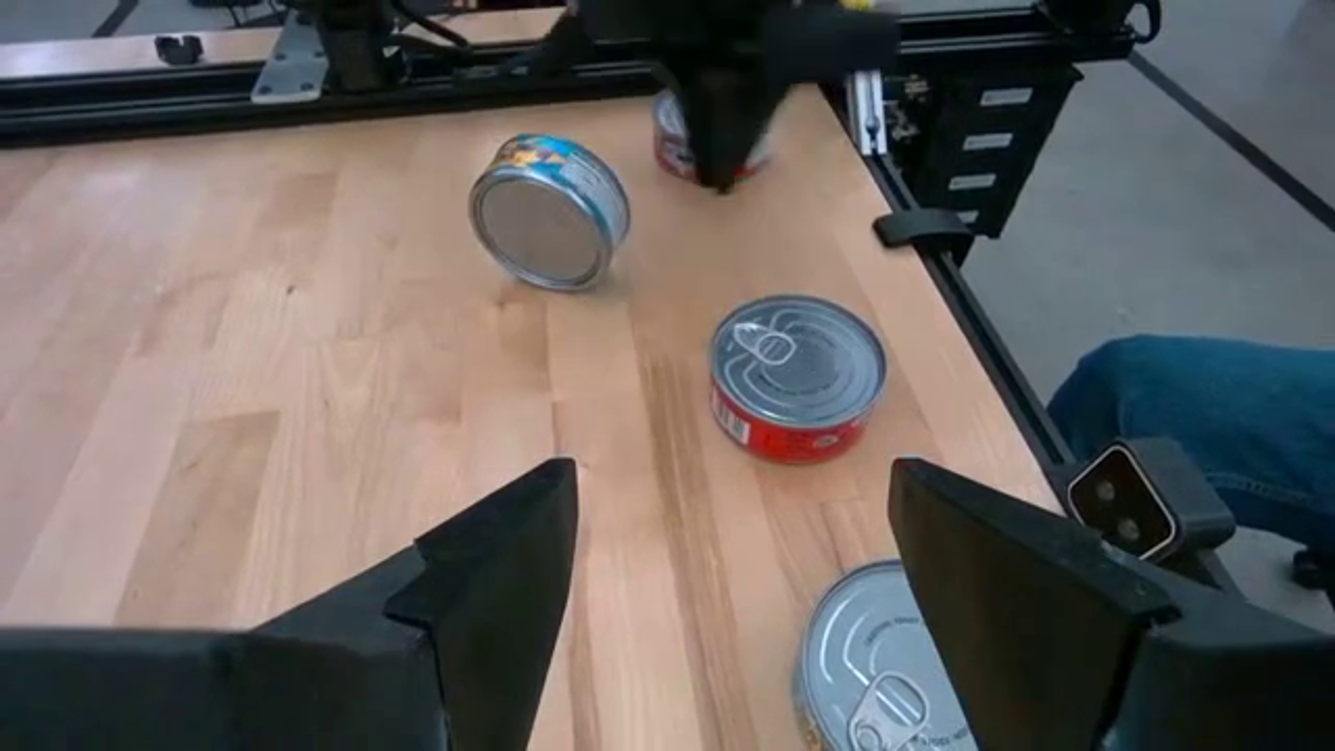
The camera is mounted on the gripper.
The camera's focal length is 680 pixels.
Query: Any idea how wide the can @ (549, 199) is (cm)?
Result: 7.8 cm
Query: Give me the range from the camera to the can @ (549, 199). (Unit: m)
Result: 0.355 m
